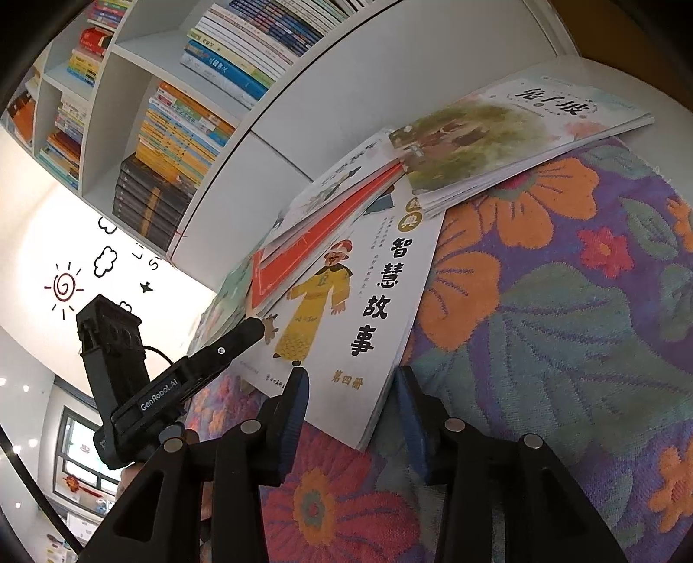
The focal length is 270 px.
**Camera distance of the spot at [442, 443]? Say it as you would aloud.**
Seven centimetres

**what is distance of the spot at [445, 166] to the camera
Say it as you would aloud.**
Sixteen centimetres

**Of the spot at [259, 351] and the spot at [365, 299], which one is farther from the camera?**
The spot at [259, 351]

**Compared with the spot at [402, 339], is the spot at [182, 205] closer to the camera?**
Nope

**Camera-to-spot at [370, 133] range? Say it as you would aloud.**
Thirty-four centimetres

